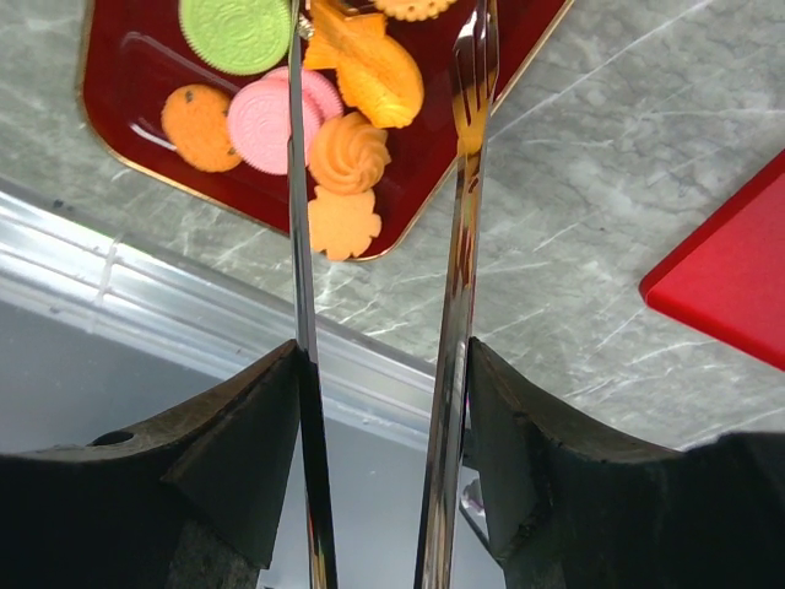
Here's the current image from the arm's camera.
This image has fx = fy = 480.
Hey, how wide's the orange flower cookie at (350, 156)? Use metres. Close to 0.038 m.
